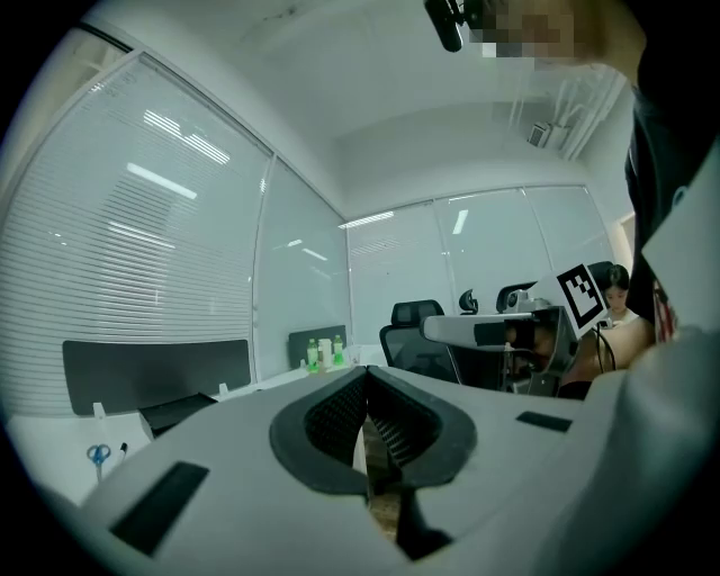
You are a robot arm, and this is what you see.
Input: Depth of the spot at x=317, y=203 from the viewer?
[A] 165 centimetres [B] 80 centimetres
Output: A
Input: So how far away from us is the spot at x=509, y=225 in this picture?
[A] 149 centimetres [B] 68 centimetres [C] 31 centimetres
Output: A
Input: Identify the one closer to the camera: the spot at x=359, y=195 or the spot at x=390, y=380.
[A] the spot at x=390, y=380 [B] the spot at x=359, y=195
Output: A
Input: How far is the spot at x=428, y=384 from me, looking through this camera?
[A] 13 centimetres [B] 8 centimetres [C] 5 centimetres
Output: B
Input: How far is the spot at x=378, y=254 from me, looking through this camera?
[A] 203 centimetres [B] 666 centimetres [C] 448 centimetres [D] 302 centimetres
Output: A
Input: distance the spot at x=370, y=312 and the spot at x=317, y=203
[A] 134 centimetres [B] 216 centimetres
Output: A
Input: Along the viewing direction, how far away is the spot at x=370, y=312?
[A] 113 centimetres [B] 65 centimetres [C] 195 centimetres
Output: C
